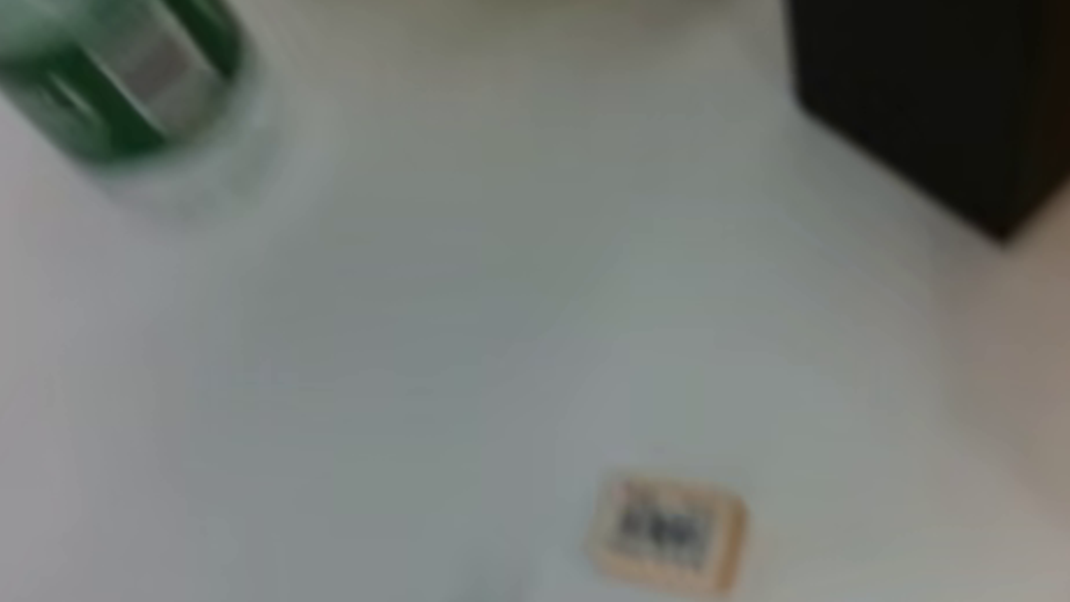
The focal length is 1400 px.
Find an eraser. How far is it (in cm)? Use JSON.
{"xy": [672, 531], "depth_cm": 31.9}
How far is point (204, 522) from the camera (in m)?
0.350
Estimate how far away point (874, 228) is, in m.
0.351
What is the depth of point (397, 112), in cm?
39.4
